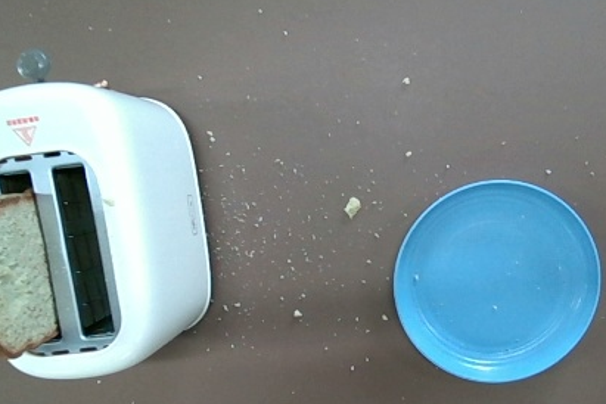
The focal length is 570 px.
Q1. Would the gripper, opening to 110 millimetres, be too small for the blue plate at (496, 273)? Reply YES or NO.
A1. YES

Q2. Should the blue plate at (496, 273) be moved right or left so that it lands in the horizontal middle of the photo?
A2. left

